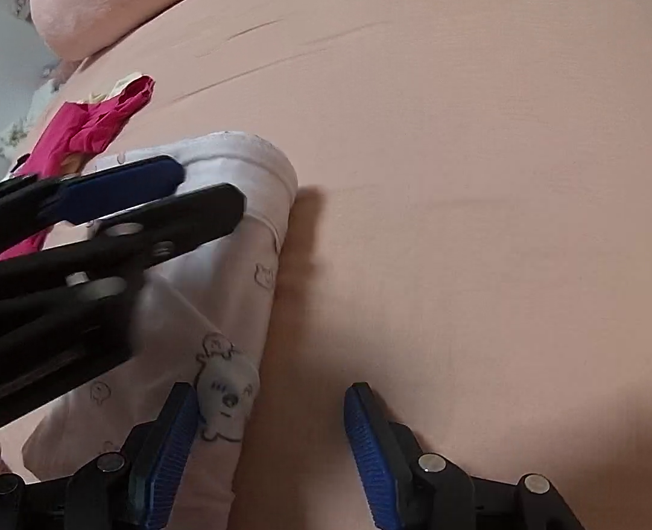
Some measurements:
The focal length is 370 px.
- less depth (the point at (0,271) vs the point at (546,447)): point at (0,271)
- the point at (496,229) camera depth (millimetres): 141
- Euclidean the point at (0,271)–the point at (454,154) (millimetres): 180
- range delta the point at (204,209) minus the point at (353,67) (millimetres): -126
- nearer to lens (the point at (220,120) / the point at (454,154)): point at (454,154)
